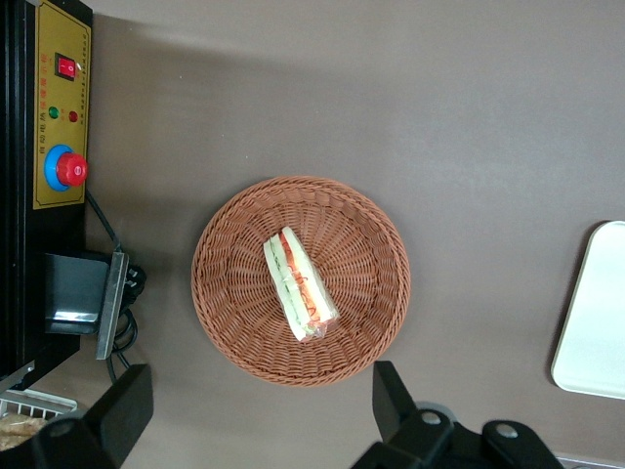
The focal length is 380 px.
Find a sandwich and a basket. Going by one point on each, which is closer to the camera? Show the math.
Sandwich: at (298, 285), depth: about 46.0 cm
Basket: at (233, 332), depth: about 54.5 cm
Depths: 46.0 < 54.5
Closer to the camera: sandwich
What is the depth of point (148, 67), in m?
0.512
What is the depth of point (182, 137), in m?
0.527
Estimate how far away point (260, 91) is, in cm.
51.4
